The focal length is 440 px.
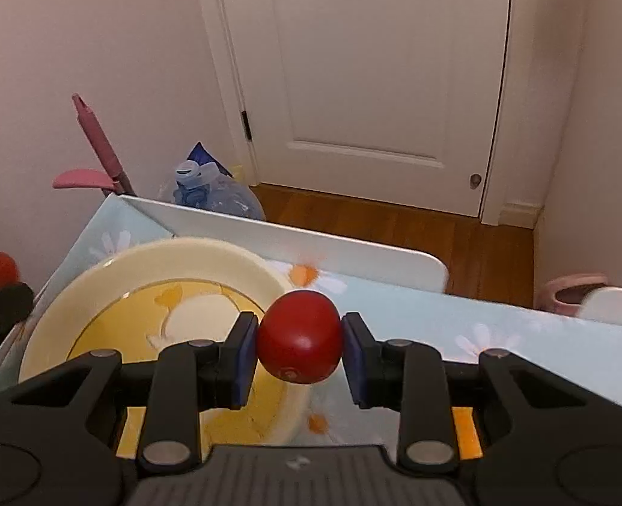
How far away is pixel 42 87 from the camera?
707mm

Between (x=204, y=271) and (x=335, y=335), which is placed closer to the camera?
(x=335, y=335)

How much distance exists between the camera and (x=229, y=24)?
1136 mm

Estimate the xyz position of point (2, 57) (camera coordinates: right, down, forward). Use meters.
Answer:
(-0.543, -0.333, 0.595)

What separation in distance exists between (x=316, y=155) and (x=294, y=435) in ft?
4.04

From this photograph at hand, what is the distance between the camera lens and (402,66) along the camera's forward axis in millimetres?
1079

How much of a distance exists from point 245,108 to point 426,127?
22.27 inches

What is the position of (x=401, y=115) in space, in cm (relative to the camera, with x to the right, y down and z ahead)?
(25.7, -38.2, 119.8)

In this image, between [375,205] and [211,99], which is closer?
[211,99]

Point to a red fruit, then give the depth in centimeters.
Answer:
(300, 345), 12.6 centimeters

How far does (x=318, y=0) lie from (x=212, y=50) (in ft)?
1.23

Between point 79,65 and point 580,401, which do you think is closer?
point 580,401

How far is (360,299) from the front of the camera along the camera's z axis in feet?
1.04

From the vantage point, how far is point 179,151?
3.951 ft

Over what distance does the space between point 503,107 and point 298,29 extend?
1.924 feet

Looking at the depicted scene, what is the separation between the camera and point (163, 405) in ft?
0.24

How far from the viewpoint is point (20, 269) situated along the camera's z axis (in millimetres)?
753

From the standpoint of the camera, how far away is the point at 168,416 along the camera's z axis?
0.225 feet
